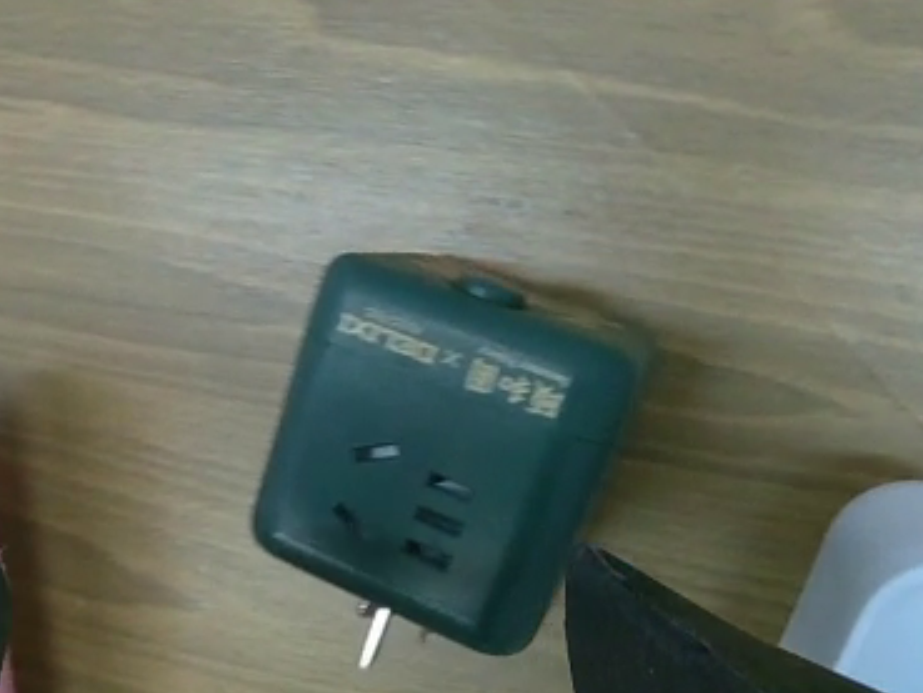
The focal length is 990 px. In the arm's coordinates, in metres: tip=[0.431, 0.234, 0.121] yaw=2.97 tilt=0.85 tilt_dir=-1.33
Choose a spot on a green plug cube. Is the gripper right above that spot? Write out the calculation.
Green plug cube: pixel (443, 456)
Spot straight below the gripper: (354, 543)
Gap right in the image ≈ 0.017 m
Gap up in the image ≈ 0.016 m
Image right, in the arm's axes = (cos(yaw), sin(yaw)) = (cos(2.97), sin(2.97)) = (-0.985, 0.171)
Image up, in the arm's axes = (-sin(yaw), cos(yaw)) = (-0.171, -0.985)
Move = gap right × image right + gap up × image up = 0.017 × (-0.985, 0.171) + 0.016 × (-0.171, -0.985) = (-0.019, -0.013) m
Goal = tip + move = (0.431, 0.234) + (-0.019, -0.013) = (0.412, 0.221) m
Length of the move = √((-0.019)² + (-0.013)²) = 0.023 m
Lined up (within 0.02 m)? 0.023 ≥ 0.02, so no
